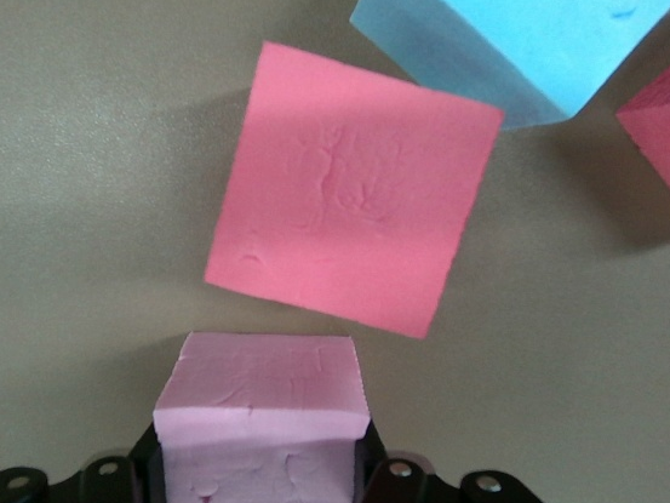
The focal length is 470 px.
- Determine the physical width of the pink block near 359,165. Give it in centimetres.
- 5.8 cm.
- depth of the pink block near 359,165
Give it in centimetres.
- 11.2 cm.
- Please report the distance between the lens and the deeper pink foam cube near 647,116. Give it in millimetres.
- 155 mm.
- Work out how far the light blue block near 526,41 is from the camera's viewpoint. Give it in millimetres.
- 108 mm.
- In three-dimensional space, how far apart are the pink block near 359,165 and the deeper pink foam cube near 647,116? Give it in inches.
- 4.5 in.
